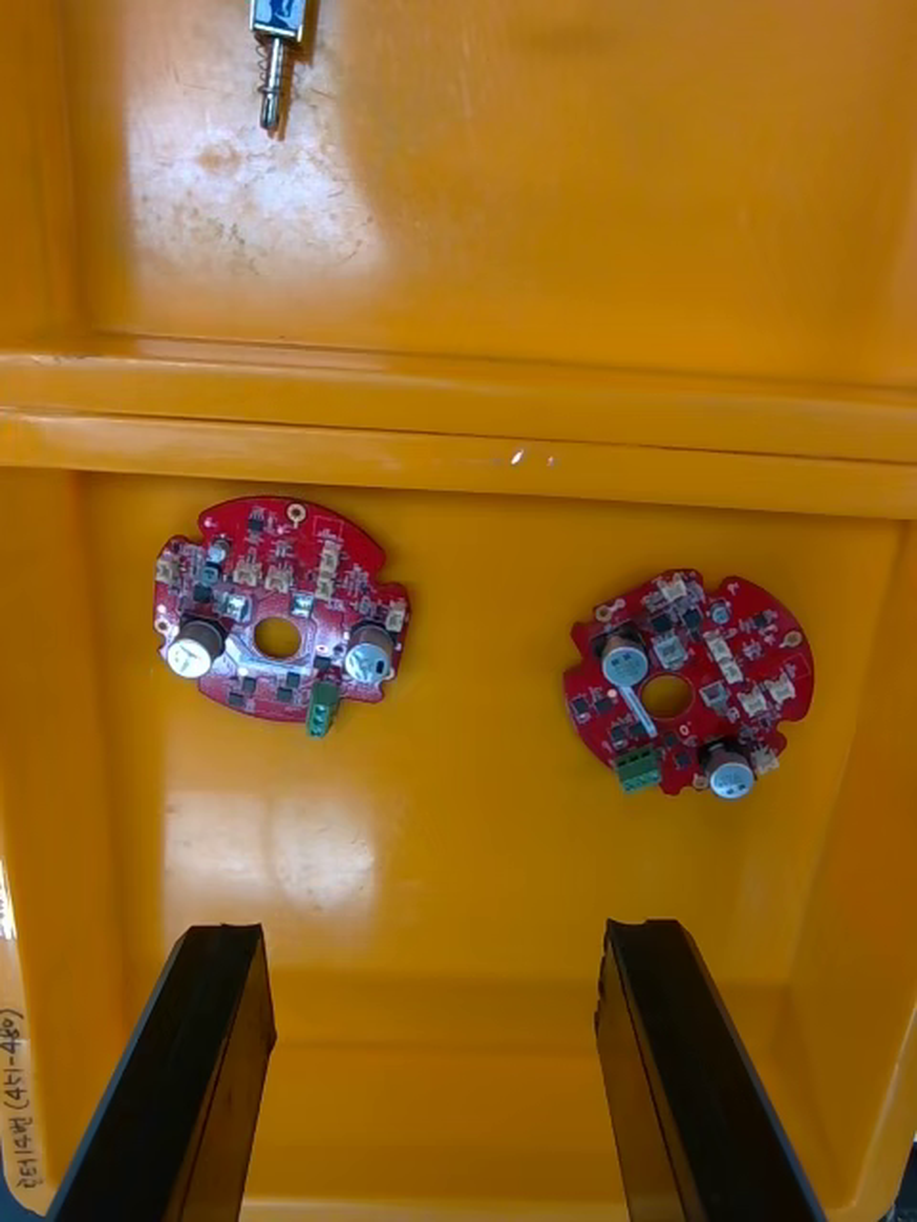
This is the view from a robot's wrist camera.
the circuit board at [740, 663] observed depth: 27.7 cm
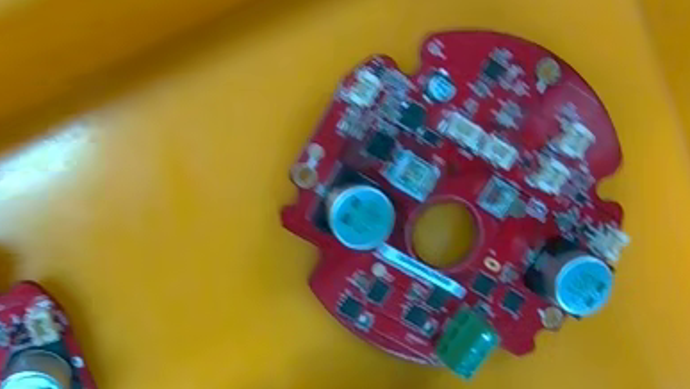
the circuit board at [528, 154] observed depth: 18.8 cm
